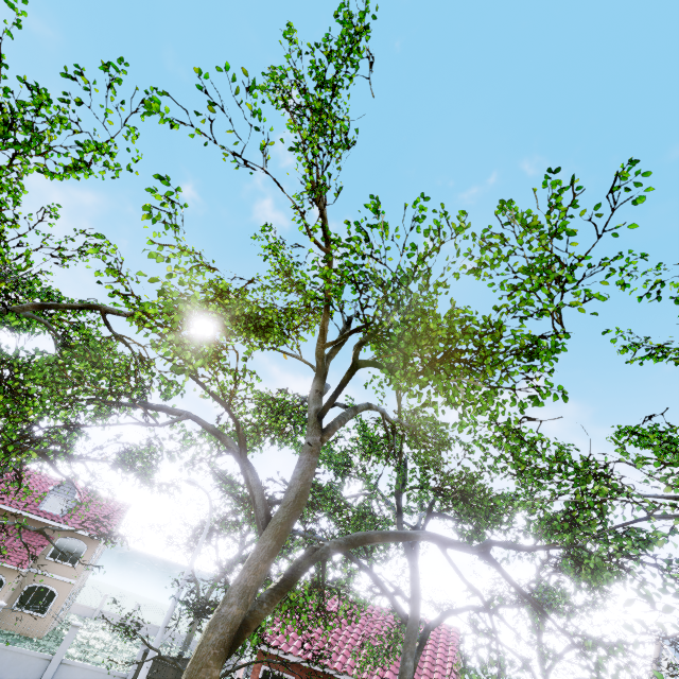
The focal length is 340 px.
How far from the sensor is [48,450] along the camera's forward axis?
11047 millimetres

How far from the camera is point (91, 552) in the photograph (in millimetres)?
26516

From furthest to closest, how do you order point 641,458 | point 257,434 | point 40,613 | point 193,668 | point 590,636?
point 40,613, point 257,434, point 590,636, point 641,458, point 193,668

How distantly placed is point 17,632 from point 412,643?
28.5 metres

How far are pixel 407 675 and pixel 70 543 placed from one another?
28159 mm

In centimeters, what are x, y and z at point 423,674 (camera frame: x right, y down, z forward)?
(417, 1655, 1678)

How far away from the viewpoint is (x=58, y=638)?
2512cm

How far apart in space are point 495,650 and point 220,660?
543cm

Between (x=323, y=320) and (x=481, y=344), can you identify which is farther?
(x=323, y=320)

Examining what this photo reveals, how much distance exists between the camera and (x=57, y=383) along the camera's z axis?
7.83 metres

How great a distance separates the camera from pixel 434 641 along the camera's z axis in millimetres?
19266

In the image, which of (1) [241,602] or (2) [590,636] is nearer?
(1) [241,602]

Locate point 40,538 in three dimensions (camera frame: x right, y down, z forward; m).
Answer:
(-22.36, 14.90, 25.42)

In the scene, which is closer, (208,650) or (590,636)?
(208,650)

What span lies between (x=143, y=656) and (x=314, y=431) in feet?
55.8

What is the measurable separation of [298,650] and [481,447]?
56.2 feet

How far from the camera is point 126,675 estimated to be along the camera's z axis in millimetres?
17453

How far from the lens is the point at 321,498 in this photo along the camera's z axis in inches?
765

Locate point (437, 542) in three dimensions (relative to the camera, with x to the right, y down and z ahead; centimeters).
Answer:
(190, 393, 657)

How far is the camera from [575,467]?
770cm

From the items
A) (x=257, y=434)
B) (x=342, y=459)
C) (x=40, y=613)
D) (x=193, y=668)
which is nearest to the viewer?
(x=193, y=668)

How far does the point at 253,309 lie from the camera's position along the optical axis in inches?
390

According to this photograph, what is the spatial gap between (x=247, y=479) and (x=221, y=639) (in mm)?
2579
